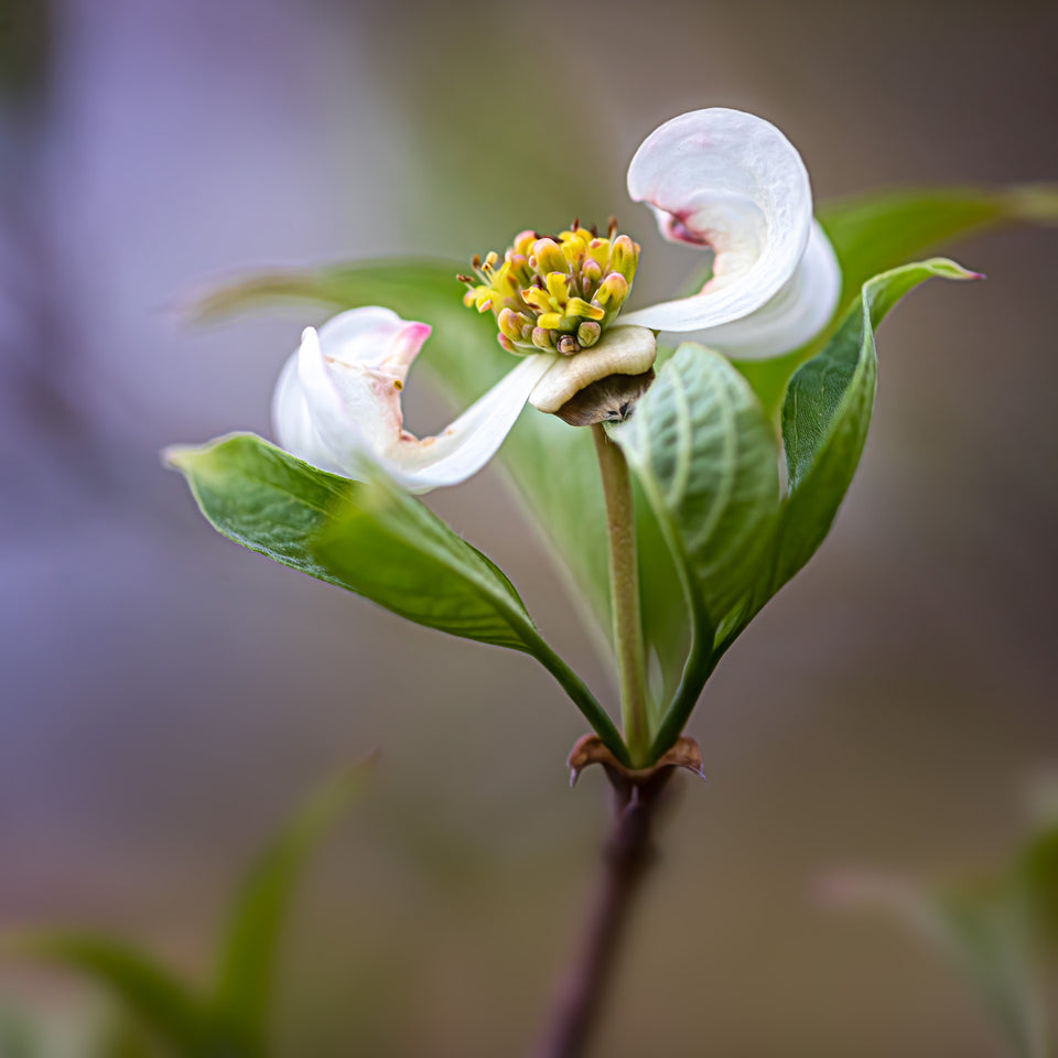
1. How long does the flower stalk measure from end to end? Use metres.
0.024
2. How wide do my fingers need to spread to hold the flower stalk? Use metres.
0.002
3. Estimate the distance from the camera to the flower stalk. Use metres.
0.092
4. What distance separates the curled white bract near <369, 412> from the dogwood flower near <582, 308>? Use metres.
0.017
